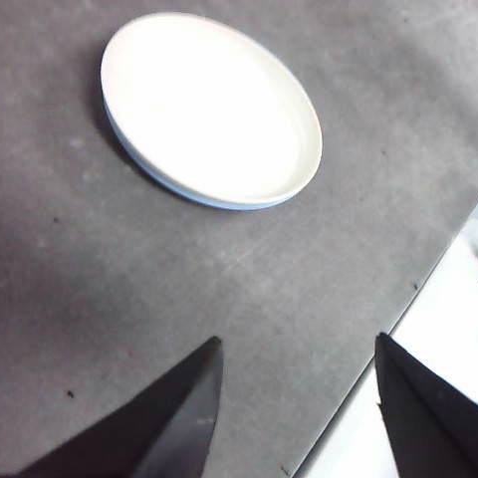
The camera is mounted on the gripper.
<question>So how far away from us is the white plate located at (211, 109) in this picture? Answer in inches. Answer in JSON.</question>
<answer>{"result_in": 17.0}</answer>
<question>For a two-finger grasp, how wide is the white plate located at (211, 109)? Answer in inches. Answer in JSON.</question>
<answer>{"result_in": 8.1}</answer>
